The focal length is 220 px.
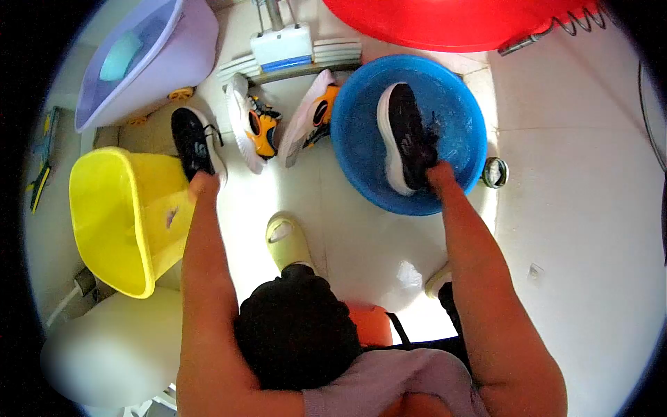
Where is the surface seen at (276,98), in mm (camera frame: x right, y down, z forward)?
(-199, -317, 481)

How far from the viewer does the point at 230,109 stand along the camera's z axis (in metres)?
0.38

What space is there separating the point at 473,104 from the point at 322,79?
38.1 centimetres

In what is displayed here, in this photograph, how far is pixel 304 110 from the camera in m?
0.41

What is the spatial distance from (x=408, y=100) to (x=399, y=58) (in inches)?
4.65

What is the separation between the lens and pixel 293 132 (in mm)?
409

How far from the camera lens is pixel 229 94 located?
0.37m

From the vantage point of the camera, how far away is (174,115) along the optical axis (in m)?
0.39

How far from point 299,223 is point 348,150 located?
0.808 feet

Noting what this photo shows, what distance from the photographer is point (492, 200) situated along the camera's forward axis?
0.62 m

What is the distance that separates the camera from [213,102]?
451 millimetres

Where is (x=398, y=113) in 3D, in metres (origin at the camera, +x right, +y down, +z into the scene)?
(0.108, -0.243, 0.449)

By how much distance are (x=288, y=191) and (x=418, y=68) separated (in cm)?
47.3

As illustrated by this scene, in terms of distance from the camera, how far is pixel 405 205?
51.0cm

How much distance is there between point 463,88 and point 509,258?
0.54 m

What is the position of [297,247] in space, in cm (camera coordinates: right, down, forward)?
(-14.6, 7.8, 55.6)

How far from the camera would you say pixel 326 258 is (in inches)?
24.40

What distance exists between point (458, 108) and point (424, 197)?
253 millimetres
